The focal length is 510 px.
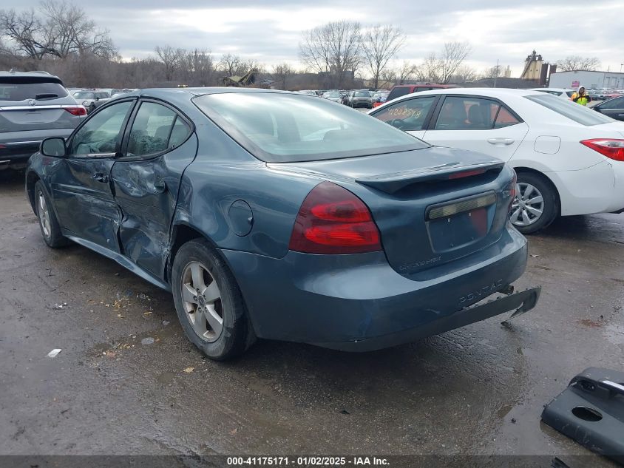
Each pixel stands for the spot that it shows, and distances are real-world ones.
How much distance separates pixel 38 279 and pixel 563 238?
5.28 meters

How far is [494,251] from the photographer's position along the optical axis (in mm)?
2811

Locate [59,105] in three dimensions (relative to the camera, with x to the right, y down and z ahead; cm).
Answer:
(-408, -208, 822)

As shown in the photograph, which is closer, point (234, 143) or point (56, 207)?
point (234, 143)

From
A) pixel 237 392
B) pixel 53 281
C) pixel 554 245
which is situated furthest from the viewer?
pixel 554 245

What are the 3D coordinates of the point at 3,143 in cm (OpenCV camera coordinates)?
(-457, -133, 752)

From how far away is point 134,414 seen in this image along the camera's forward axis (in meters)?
2.56

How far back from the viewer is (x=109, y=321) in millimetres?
3579

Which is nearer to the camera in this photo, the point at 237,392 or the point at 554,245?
the point at 237,392

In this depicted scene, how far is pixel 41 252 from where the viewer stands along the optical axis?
16.6ft

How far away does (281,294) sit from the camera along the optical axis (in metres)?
2.45

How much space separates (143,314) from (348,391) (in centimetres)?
172

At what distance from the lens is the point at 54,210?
4.76 metres

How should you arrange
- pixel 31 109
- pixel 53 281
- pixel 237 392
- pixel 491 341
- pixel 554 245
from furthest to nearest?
1. pixel 31 109
2. pixel 554 245
3. pixel 53 281
4. pixel 491 341
5. pixel 237 392

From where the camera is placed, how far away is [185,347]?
10.6 ft

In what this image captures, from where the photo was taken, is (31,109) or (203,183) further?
(31,109)

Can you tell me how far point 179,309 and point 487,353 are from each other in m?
1.93

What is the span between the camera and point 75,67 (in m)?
51.0

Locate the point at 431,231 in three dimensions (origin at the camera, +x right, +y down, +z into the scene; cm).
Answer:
(58, -1, 249)

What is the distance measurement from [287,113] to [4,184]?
24.2ft

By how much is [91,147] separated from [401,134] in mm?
2477

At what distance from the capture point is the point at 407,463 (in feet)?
7.28

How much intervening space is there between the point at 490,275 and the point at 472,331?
0.86m
